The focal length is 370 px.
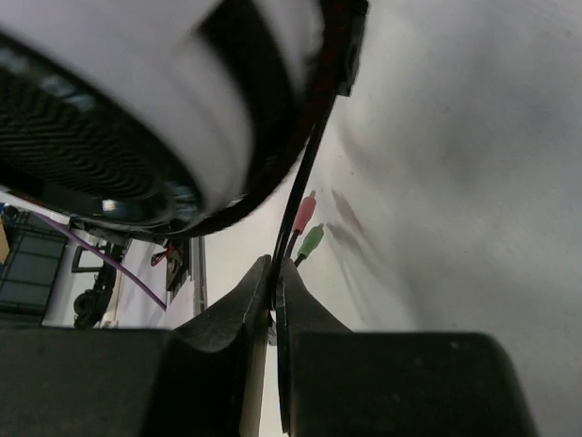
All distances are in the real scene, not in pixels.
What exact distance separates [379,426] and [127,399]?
0.021 meters

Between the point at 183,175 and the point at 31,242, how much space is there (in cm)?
298.3

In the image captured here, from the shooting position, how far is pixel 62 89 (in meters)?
0.059

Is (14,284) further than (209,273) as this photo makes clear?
Yes

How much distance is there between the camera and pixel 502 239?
0.135m

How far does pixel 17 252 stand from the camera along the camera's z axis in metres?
2.404

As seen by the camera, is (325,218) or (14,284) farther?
(14,284)

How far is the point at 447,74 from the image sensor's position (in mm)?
179

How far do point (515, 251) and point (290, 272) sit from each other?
0.081 m

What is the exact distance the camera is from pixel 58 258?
2547mm

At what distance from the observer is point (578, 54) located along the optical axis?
0.128m

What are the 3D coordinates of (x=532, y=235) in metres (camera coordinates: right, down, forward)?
(0.084, 0.006, 0.126)

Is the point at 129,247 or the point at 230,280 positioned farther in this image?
the point at 129,247

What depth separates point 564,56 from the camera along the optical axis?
0.132m

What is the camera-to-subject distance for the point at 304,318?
0.277 ft

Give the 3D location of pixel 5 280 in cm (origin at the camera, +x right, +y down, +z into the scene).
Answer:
(-178.0, 38.4, 226.5)

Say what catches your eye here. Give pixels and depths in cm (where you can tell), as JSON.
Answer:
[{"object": "earcup", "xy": [150, 97], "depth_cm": 6.4}, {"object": "thin black cord", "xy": [298, 193]}]

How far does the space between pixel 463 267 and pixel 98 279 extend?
1.079 m
